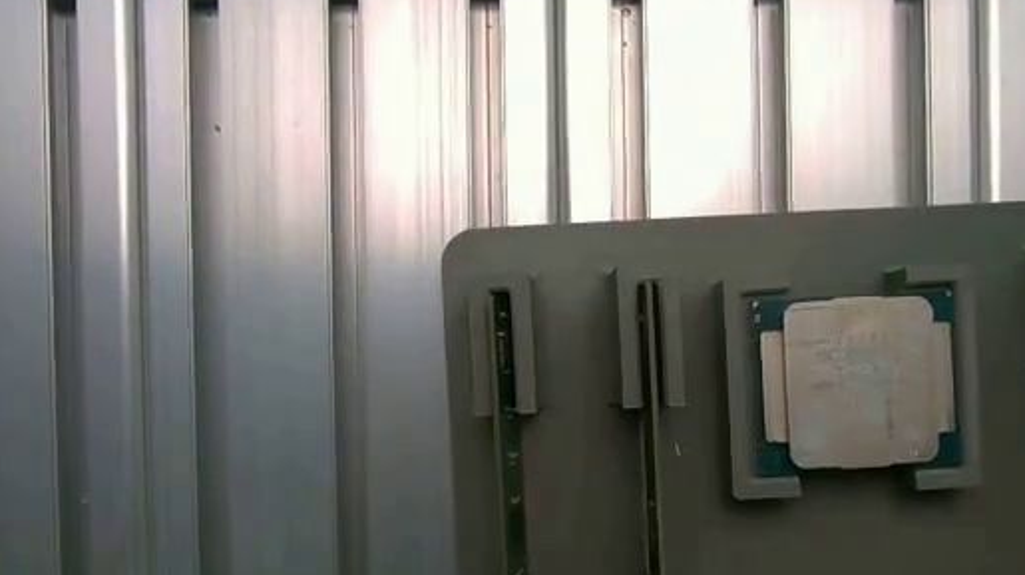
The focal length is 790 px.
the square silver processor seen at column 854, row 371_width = 1.9 inches
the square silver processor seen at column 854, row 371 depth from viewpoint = 7.8 inches
